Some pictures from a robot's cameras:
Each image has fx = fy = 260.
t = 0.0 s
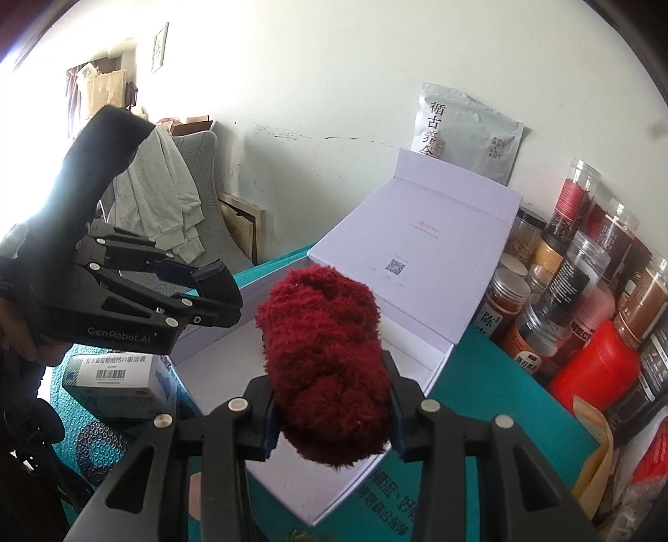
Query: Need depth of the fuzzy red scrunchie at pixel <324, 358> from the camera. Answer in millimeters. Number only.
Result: 88
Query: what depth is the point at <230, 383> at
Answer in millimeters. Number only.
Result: 249
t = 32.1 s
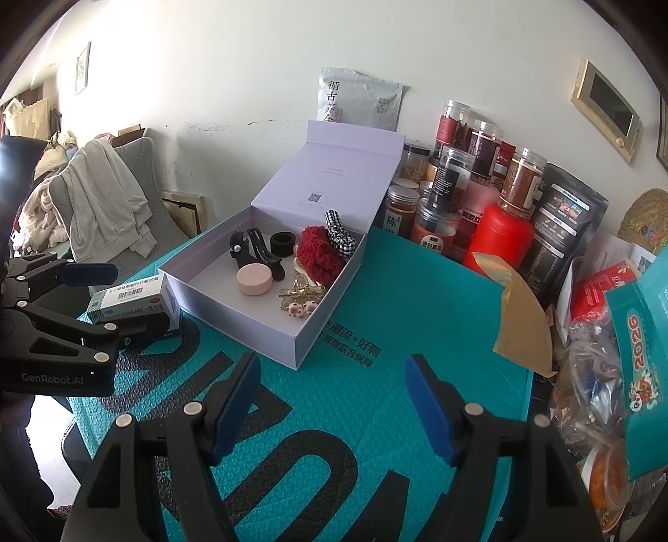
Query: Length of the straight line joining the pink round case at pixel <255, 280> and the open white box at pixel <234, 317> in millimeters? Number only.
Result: 90
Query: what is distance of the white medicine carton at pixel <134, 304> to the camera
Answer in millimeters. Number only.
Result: 230
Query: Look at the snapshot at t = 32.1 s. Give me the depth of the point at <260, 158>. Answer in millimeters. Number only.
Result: 675
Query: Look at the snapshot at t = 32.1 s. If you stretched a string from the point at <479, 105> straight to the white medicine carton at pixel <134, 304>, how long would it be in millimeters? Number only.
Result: 716
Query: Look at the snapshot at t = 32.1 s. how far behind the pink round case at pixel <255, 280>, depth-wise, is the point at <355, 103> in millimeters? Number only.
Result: 135
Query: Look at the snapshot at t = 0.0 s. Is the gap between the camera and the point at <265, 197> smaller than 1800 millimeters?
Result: yes
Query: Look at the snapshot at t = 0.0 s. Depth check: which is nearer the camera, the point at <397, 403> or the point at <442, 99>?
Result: point at <397, 403>
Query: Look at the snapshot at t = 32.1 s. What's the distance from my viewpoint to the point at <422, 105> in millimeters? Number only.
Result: 448
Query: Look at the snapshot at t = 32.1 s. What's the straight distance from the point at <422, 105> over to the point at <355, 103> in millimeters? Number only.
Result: 152
